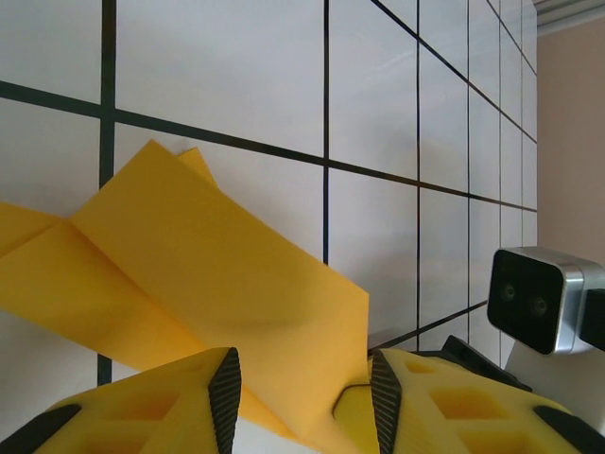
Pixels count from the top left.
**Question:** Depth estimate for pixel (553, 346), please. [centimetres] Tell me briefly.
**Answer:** Pixel (553, 346) sits 15.7 cm from the camera.

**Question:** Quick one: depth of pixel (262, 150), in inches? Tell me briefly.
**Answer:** In this image, the depth of pixel (262, 150) is roughly 5.9 in.

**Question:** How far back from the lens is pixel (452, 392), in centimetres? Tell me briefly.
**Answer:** In camera coordinates, pixel (452, 392) has a depth of 7.0 cm.

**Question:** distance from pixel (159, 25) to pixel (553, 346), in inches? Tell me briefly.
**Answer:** From pixel (159, 25) to pixel (553, 346) it is 7.7 in.

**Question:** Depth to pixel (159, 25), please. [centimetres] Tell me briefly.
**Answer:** Pixel (159, 25) has a depth from the camera of 11.7 cm.

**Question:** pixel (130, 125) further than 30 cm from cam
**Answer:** No.

